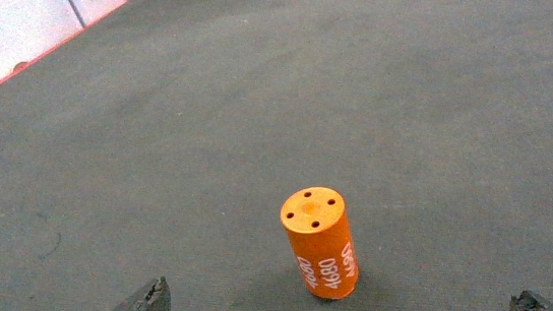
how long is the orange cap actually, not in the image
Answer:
87 mm, roughly.
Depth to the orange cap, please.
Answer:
About 275 mm from the camera.
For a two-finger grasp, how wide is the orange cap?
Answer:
I'd estimate 41 mm.
